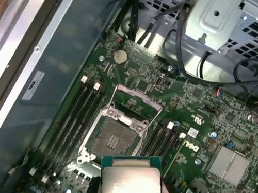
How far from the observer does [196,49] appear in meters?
0.321

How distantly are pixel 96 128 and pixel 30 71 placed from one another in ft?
0.530

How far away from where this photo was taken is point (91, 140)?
0.292 metres

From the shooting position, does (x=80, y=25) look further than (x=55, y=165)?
No

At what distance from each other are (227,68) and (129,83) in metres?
0.153

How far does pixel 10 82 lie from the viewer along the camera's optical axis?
14.6cm

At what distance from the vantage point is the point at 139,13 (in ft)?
1.075

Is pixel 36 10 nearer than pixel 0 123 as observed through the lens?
No

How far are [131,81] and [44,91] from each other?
128 mm

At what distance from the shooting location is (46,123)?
0.279m

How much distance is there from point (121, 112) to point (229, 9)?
0.175m

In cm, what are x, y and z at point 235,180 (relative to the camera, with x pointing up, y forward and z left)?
(-11.7, 28.5, -14.8)

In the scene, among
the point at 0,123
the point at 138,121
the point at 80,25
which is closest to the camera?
the point at 0,123

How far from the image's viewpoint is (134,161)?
0.156m

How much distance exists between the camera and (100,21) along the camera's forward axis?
10.43 inches

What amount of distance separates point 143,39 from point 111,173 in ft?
0.746

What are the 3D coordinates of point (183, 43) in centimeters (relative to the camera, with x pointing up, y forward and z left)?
(8.2, 32.2, -8.5)

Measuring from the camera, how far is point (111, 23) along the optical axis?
0.316 m

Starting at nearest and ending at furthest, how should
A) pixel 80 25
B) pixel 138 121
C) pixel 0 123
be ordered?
pixel 0 123, pixel 80 25, pixel 138 121

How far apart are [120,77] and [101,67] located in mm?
32

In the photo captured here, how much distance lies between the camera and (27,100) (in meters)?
0.188

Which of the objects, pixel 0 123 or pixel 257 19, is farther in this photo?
pixel 257 19

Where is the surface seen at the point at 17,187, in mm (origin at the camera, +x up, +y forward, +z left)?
(-133, 286, 163)
